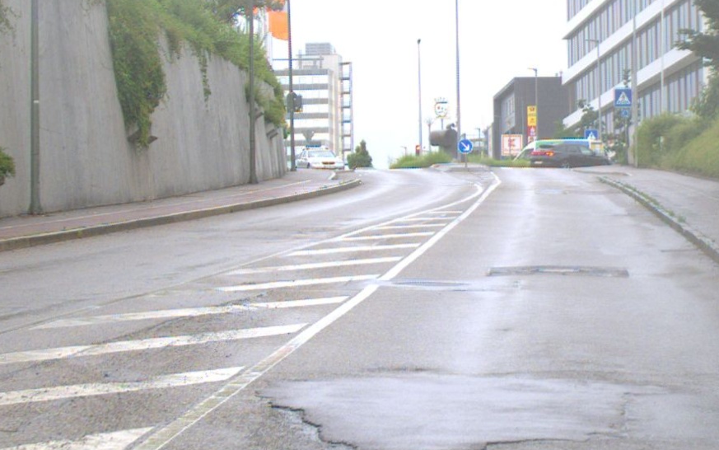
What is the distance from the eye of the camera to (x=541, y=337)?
20.6m

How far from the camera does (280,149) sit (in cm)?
7679

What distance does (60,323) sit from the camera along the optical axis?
72.8 feet

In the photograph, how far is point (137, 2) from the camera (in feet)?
187

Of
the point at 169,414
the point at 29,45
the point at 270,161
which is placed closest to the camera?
the point at 169,414

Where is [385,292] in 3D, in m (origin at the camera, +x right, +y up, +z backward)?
(0.23, -0.62, -25.92)

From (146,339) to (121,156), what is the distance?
34281mm

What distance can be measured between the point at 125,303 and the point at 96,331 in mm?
2624

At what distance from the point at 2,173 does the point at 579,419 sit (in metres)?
31.2

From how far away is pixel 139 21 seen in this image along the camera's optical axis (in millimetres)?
57090

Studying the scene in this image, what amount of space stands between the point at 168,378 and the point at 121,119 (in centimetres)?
3775

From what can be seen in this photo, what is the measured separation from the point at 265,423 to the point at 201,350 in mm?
4563

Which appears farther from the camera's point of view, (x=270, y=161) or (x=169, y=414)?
(x=270, y=161)

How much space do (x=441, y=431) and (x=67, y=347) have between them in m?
5.34

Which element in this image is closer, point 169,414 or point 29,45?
point 169,414

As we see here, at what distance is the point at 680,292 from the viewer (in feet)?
85.5

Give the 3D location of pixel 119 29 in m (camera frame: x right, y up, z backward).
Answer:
(-4.69, 3.79, -55.20)

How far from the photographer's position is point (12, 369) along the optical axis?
58.2 ft

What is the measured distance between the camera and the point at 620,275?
95.3 feet

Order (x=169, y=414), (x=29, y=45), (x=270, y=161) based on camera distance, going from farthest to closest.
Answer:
(x=270, y=161)
(x=29, y=45)
(x=169, y=414)

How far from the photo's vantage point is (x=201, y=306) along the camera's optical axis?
79.4 ft

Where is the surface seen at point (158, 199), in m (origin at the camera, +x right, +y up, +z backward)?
(-3.62, 0.45, -51.01)
